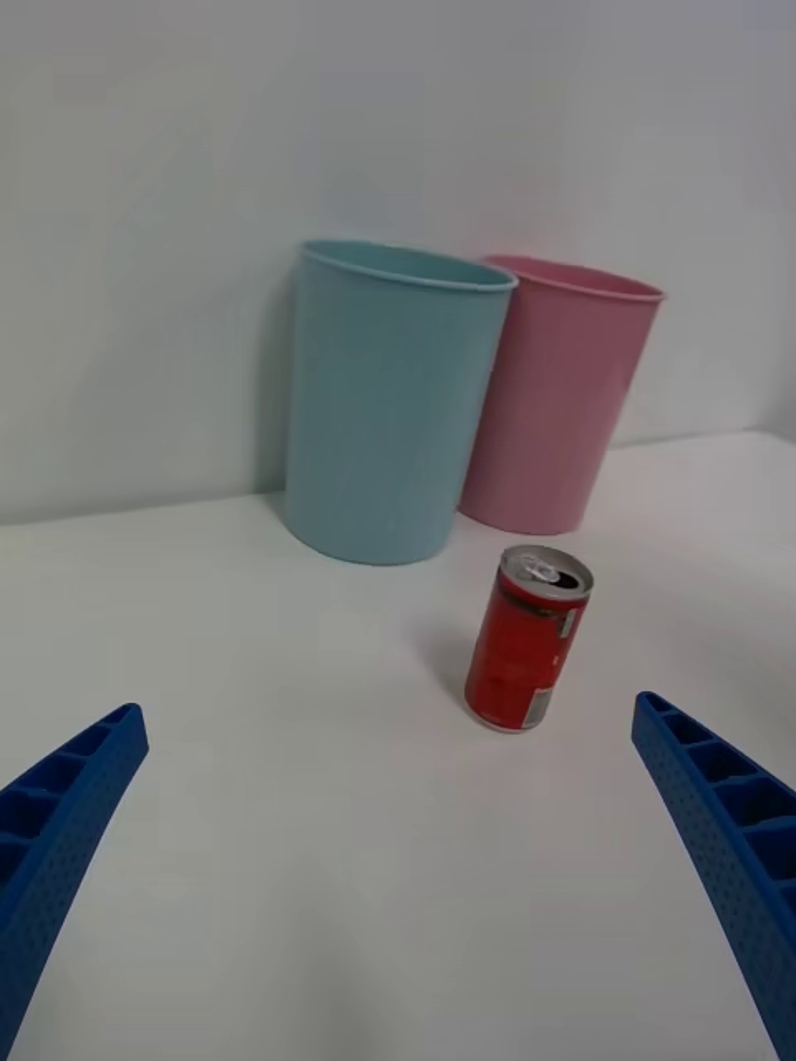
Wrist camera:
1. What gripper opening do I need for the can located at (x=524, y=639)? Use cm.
That'd be about 4.8 centimeters.
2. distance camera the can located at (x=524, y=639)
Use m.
0.356 meters, roughly.
